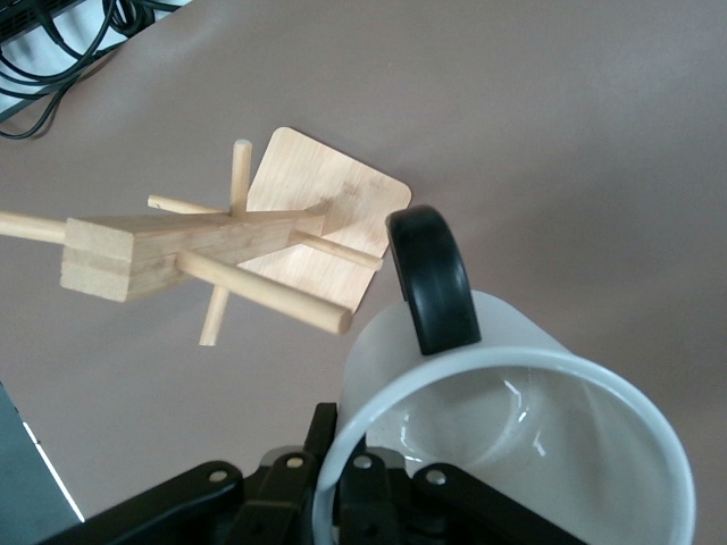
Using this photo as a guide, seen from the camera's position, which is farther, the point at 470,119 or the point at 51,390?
the point at 51,390

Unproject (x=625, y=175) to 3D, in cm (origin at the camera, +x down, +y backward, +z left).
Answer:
(-10.3, -44.3, -26.2)

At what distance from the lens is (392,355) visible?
12.8cm

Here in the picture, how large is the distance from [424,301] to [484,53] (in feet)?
1.359

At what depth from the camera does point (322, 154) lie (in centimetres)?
46.2

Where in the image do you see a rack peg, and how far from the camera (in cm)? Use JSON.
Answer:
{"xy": [267, 290], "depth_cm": 16.4}

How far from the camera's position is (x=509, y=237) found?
0.465m

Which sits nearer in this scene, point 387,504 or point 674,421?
point 387,504

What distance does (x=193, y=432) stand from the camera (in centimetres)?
54.1

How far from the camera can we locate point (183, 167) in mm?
490

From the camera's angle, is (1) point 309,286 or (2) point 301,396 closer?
(1) point 309,286

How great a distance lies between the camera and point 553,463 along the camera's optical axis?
0.173 metres

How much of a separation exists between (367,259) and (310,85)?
0.212 meters

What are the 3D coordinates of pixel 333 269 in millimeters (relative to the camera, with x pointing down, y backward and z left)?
(-8, -480, 37)

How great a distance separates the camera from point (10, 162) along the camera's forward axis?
511mm

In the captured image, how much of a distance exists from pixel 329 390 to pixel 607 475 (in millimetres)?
392

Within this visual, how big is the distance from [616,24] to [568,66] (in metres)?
0.056

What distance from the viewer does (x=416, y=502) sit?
10.8 cm
